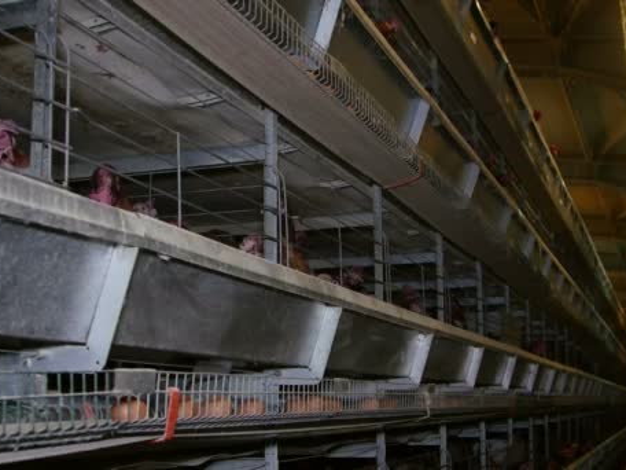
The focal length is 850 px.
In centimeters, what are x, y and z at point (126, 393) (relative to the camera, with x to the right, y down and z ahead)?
(-45, 39, 209)

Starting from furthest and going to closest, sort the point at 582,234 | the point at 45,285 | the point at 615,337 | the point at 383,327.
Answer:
the point at 615,337
the point at 582,234
the point at 383,327
the point at 45,285

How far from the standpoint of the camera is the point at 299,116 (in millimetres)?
3553

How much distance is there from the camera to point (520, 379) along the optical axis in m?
8.52

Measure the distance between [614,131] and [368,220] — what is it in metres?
9.92

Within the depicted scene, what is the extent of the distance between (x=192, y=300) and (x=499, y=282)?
665 centimetres

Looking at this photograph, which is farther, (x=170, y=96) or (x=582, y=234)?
(x=582, y=234)

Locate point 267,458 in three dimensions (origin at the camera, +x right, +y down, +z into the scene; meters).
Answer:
(-0.19, 0.91, 3.48)

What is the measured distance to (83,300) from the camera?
213 centimetres

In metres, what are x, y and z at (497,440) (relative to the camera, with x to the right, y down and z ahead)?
(1.98, 2.20, 9.09)

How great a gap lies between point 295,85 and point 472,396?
3711mm

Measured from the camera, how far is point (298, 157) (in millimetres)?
4331

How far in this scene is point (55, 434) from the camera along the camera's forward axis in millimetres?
1868

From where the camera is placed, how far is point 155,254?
2251 millimetres

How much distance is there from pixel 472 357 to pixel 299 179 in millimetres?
2245

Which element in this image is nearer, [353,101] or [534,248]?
[353,101]

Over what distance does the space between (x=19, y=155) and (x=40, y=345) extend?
0.94 m

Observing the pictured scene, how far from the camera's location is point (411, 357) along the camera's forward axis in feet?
15.7

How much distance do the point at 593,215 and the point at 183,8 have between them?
19.0 meters

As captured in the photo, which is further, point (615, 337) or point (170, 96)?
point (615, 337)

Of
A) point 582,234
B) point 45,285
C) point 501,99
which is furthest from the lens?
point 582,234

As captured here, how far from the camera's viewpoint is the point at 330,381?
11.9 ft

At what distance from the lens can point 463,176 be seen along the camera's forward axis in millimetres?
6076
